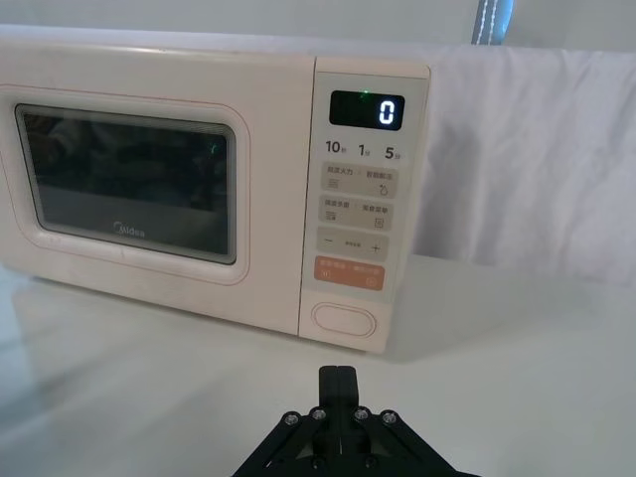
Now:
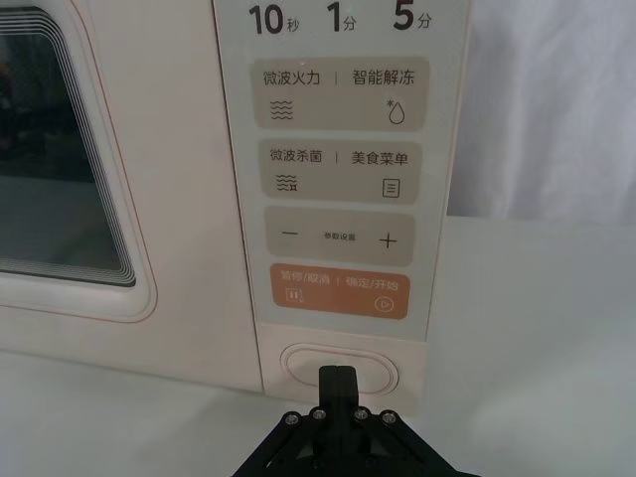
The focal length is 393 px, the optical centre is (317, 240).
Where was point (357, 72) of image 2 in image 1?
[368, 171]
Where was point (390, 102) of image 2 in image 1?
[381, 185]
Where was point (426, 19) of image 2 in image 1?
[398, 156]
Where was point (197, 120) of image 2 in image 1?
[292, 182]
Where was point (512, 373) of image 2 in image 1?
[445, 346]
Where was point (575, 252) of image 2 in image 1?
[507, 287]
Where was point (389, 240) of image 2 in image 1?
[376, 248]
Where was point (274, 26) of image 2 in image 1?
[335, 149]
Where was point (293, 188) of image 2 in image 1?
[333, 218]
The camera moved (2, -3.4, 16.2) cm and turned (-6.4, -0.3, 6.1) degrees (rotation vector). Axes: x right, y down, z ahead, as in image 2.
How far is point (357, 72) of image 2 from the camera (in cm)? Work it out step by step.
In image 1: (368, 171)
Lens distortion: small
Corrected for the turn = (368, 171) rotated by (6.4, 0.3, -6.1) degrees = (361, 119)
Parallax in y = 119 - 72 = 47 px
Pixels from centre = 119 - 240 = -121 px
Depth = (focal length · move down - pixels from centre · move ahead) / parallax = (393 · (-3.4) - (-121) · 16.2) / 47 = (-1336.2 - (-1960.2)) / 47 = 624 / 47 = 13.3 cm
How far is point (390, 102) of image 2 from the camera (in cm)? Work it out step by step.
In image 1: (381, 185)
Lens distortion: small
Corrected for the turn = (381, 185) rotated by (6.4, 0.3, -6.1) degrees = (376, 133)
Parallax in y = 133 - 102 = 31 px
Pixels from centre = 133 - 240 = -107 px
Depth = (focal length · move down - pixels from centre · move ahead) / parallax = (393 · (-3.4) - (-107) · 16.2) / 31 = (-1336.2 - (-1733.4)) / 31 = 397.2 / 31 = 12.8 cm
